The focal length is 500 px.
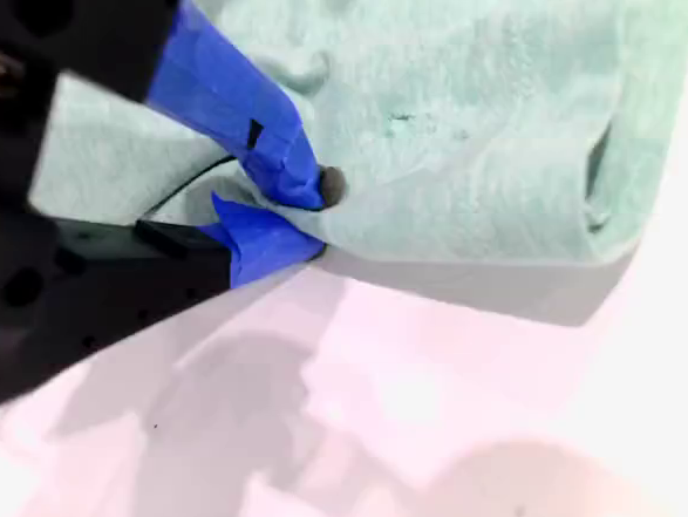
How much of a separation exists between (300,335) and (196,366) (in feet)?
0.123

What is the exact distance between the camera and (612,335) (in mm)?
114

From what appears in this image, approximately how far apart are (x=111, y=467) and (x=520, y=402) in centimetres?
12.7

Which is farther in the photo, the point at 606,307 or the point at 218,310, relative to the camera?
the point at 218,310

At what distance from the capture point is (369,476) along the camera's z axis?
0.430ft

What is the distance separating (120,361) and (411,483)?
0.106 meters

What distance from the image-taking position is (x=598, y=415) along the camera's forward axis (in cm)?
11.2

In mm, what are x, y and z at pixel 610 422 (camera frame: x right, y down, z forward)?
(58, 39, 111)

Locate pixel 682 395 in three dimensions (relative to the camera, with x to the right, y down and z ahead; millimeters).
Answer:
(71, 32, 106)

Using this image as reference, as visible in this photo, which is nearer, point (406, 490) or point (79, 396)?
point (406, 490)

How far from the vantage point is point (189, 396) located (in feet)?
0.526

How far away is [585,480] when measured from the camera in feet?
0.364

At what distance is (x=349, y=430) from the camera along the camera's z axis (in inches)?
5.36

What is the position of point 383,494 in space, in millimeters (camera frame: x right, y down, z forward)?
(10, 64, 129)

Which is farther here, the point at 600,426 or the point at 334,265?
the point at 334,265

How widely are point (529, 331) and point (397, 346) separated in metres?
0.034

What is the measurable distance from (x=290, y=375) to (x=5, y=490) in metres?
0.116

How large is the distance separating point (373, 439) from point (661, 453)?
0.064 metres

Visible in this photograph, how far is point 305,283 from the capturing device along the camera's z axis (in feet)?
0.496

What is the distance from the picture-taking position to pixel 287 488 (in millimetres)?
140

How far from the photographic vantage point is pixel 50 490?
17.5 cm
